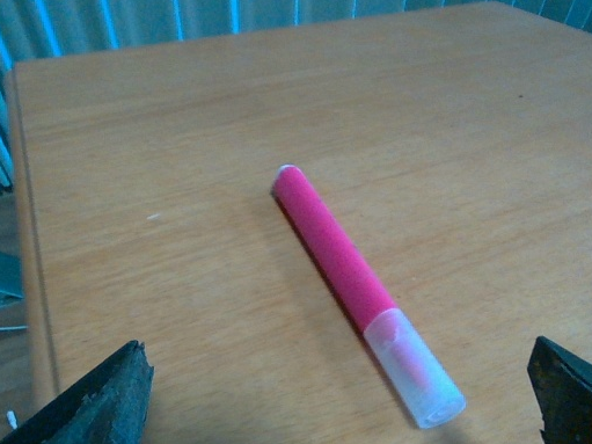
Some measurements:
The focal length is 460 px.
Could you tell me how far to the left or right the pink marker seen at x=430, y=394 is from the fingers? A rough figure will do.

Right: 3 centimetres

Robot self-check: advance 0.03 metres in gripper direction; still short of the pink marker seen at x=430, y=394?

No

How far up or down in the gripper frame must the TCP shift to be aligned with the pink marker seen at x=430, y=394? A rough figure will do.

Down: 3 centimetres

